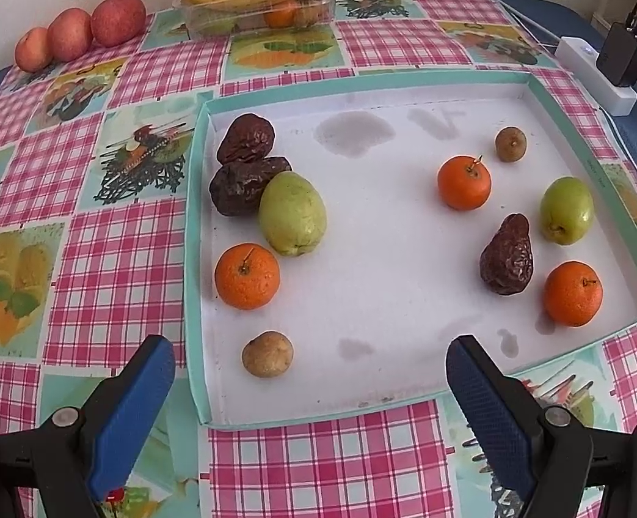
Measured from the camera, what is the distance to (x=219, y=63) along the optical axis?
32.0 cm

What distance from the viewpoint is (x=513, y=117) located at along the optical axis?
27.5 centimetres

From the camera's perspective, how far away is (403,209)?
0.767 feet

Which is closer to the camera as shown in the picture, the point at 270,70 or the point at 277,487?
the point at 277,487

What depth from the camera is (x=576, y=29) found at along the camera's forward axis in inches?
15.13

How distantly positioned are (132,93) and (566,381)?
42.5 cm

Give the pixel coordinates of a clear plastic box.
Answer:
[261, 13]

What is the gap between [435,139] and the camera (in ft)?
0.86

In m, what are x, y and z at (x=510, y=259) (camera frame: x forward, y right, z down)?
(0.184, 0.104, 0.001)

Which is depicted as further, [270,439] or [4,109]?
[4,109]

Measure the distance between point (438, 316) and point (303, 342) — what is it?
0.250 feet

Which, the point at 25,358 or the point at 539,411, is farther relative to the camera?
the point at 25,358

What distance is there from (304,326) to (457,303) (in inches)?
3.46

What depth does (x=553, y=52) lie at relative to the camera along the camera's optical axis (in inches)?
13.45

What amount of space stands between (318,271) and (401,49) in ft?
0.81

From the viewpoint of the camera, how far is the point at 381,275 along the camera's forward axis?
21.3 cm

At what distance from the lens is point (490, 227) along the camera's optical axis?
0.23m

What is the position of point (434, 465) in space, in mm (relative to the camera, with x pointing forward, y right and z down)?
(163, 59, 105)
